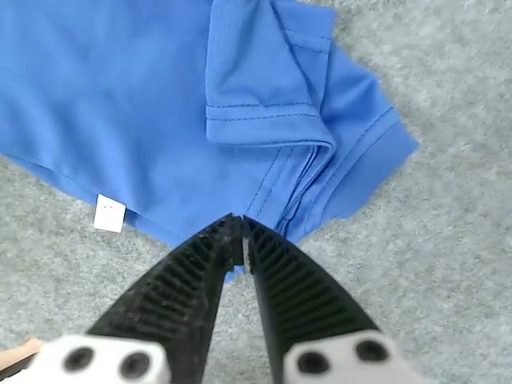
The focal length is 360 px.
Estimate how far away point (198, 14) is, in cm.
17.5
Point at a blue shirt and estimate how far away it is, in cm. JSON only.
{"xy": [121, 105], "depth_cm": 19.0}
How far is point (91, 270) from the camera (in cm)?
22.7
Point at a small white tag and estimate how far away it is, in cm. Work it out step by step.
Position in the image: (109, 213)
Edge pixels: (95, 211), (123, 216)
Size in pixels = sqrt((123 - 95)^2 + (216 - 211)^2) = 28 px
True size: about 1.6 cm
Distance from the camera = focal length * true size / size in pixels = 360 * 1.6 / 28 = 20.6 cm
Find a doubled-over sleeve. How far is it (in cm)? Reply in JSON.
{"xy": [256, 89], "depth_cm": 17.9}
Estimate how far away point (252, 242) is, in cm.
12.0
